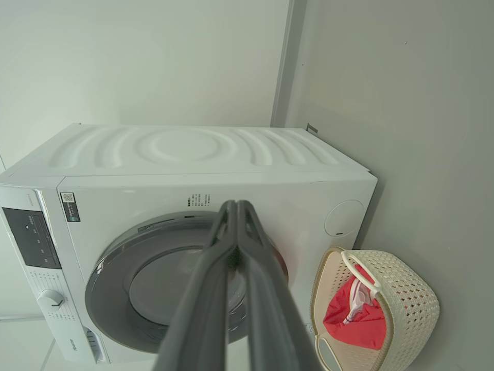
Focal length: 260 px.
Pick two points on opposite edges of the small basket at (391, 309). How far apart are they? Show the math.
Real size ≈ 29.5 cm
Endpoints: (311, 309), (439, 309)
Size in the image = 439 - 311 = 128 px
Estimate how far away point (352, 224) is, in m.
0.63
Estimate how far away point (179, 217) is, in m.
0.55
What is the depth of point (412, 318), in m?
0.45
